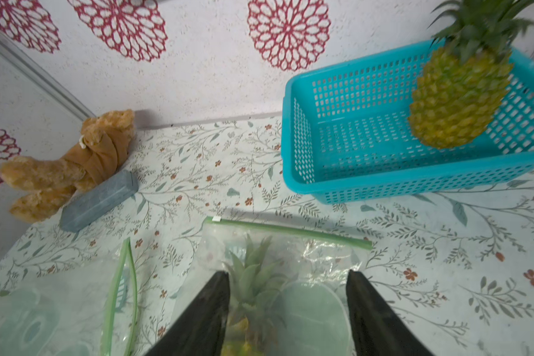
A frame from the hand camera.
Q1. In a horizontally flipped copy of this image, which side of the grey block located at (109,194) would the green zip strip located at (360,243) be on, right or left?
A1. left

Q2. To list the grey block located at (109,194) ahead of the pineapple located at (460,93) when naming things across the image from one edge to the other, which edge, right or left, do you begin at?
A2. left

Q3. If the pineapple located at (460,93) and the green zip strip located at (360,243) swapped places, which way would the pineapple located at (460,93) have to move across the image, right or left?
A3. left

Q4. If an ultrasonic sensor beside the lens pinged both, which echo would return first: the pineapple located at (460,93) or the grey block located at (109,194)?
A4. the pineapple

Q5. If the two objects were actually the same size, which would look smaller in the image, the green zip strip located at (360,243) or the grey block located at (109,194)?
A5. the grey block

